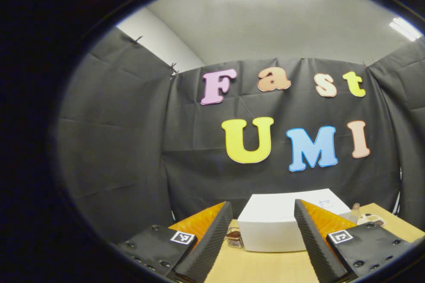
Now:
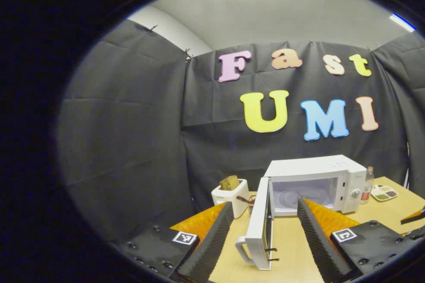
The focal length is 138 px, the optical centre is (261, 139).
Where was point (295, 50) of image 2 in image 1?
[284, 69]
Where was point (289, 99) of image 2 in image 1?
[274, 127]
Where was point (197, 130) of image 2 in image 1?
[178, 156]
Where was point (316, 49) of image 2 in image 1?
[307, 67]
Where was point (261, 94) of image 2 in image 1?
[243, 122]
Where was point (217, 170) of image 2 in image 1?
[199, 197]
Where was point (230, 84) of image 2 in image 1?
[212, 107]
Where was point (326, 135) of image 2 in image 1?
[312, 165]
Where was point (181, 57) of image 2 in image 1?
[166, 73]
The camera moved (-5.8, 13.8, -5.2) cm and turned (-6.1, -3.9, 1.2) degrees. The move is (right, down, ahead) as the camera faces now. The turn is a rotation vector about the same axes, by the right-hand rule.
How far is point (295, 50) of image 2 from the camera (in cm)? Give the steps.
In image 1: (284, 69)
Lens distortion: too large to triangulate
Estimated depth ≈ 100.9 cm
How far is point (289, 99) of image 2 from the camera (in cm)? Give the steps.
In image 1: (274, 127)
Lens distortion: too large to triangulate
Estimated depth ≈ 98.7 cm
